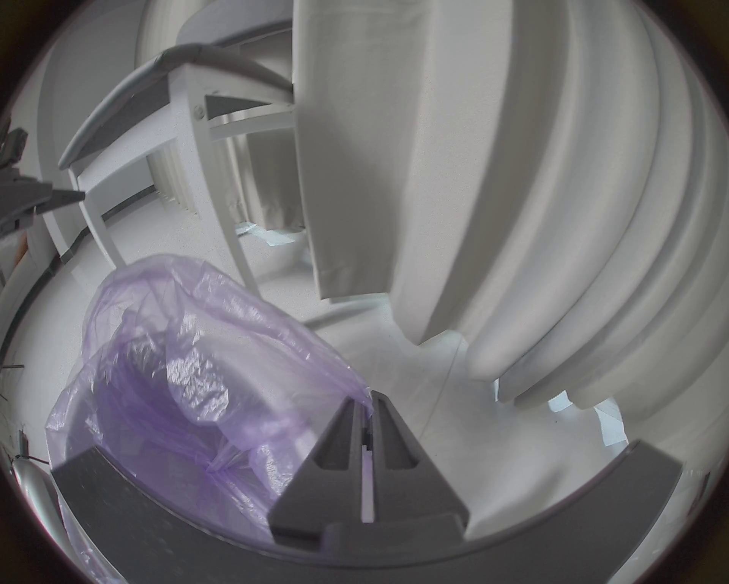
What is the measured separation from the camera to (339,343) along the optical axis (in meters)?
0.377

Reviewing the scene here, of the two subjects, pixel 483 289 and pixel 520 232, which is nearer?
pixel 520 232

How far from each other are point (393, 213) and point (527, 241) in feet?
0.639

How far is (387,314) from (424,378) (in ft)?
0.517

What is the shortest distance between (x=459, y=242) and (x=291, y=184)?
47.9 centimetres

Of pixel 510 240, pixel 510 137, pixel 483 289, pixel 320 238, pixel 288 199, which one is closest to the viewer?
pixel 510 137

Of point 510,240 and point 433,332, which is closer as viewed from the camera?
point 510,240

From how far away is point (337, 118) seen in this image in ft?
0.636

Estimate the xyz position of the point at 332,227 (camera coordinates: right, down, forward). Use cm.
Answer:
(-5.2, -10.8, 30.9)

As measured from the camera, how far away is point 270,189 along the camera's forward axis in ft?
1.564

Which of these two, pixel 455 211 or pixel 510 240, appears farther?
pixel 510 240

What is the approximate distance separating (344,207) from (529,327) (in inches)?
11.84

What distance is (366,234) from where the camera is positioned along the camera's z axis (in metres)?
0.325

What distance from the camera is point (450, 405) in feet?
0.970

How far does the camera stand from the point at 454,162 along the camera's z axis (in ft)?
0.518

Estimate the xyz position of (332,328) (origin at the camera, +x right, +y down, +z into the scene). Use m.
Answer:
(-0.066, 0.072, 0.401)

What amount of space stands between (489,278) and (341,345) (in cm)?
28.5

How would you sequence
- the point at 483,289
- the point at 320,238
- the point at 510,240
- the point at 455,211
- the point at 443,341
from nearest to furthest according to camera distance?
the point at 455,211
the point at 510,240
the point at 483,289
the point at 320,238
the point at 443,341

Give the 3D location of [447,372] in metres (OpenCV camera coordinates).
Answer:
(0.159, 0.149, 0.340)

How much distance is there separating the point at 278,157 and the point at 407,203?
0.389 metres

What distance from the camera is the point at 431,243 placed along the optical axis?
228 mm

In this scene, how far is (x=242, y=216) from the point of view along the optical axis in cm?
63.1

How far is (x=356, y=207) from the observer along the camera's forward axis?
288 mm
